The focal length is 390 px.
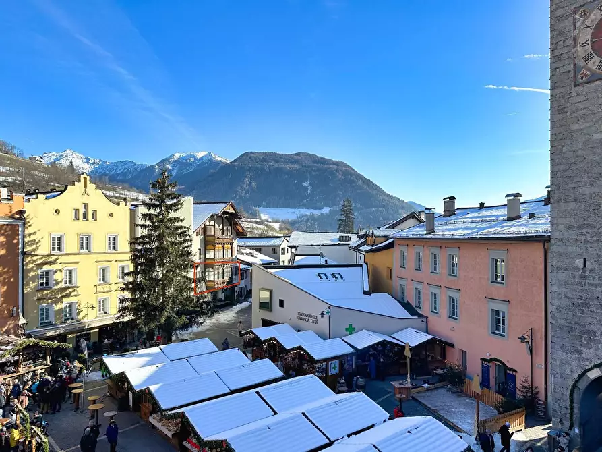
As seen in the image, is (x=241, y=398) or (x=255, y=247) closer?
(x=241, y=398)

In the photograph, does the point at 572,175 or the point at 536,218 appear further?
the point at 536,218

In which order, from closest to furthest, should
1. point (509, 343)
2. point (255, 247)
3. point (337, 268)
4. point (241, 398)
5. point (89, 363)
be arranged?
point (241, 398), point (509, 343), point (89, 363), point (337, 268), point (255, 247)

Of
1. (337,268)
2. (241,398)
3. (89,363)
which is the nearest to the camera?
(241,398)

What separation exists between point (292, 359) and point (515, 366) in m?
12.5

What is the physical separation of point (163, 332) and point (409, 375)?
61.5 ft

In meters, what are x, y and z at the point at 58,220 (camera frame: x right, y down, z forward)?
(-18.22, -0.43, 29.17)

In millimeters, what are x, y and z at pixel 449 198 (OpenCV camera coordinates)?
(12963, -2386, 33969)

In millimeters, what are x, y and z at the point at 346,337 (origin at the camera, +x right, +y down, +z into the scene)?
(3011, 7329, 25531)

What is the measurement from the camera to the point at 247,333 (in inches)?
1142

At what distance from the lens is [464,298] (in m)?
23.7

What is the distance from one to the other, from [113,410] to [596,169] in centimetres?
2378

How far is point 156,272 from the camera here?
1160 inches

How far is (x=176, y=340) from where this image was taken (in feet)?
110

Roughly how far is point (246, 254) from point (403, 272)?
32.4 metres

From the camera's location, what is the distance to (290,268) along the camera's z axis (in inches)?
1344

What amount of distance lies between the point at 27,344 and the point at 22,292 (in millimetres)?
7547

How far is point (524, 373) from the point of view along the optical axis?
19516 mm

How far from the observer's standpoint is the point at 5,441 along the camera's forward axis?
13.8 metres

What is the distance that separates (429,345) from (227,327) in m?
19.8

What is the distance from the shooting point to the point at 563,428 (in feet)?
50.7

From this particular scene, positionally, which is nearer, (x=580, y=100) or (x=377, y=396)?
(x=580, y=100)

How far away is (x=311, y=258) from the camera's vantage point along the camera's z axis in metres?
49.2
